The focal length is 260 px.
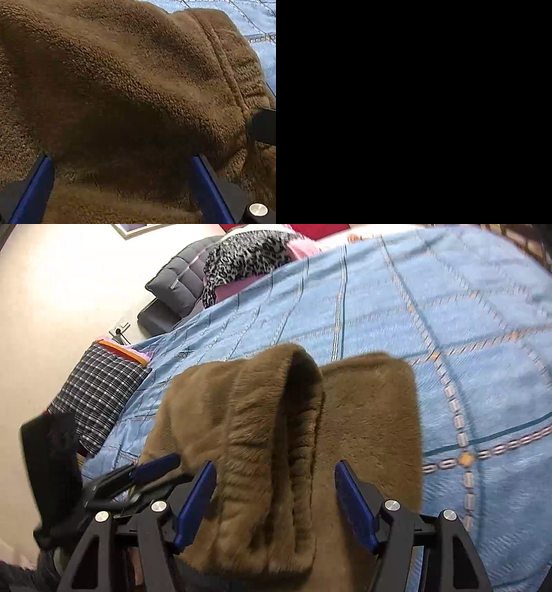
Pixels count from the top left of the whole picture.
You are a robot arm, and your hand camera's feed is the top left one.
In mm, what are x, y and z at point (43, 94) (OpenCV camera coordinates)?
(-49, -9, 126)

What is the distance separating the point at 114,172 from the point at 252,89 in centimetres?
10.1

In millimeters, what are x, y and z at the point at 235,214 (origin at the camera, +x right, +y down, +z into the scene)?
(34, 35, 78)

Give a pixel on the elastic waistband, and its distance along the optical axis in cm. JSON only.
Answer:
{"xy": [246, 76], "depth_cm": 15.7}

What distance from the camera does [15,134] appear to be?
0.399 feet

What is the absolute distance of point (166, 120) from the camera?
0.129 meters

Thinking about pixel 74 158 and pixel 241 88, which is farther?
pixel 241 88

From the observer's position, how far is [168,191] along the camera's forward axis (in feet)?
0.432

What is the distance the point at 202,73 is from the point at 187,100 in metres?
0.026

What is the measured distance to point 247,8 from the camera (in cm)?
48.6

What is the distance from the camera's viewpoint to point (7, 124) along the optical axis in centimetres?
12.0

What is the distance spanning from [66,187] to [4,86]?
0.062m

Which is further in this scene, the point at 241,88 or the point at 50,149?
the point at 241,88

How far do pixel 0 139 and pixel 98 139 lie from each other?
0.167 feet

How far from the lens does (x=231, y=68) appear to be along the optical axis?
156 mm

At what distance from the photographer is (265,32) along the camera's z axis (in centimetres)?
43.0

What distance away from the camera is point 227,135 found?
0.136m
